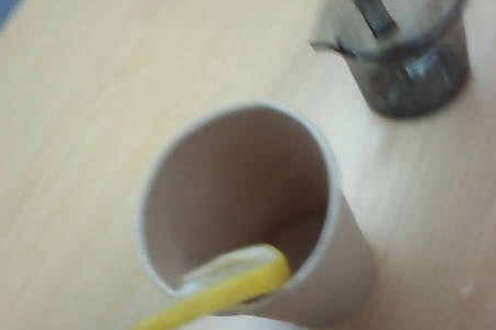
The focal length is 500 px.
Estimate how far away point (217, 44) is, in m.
0.34
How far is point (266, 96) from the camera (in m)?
0.30
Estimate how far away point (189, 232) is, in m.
0.20
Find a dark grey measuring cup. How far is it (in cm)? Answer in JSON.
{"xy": [390, 13], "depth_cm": 24.3}
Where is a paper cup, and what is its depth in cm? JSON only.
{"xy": [248, 176], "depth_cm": 21.2}
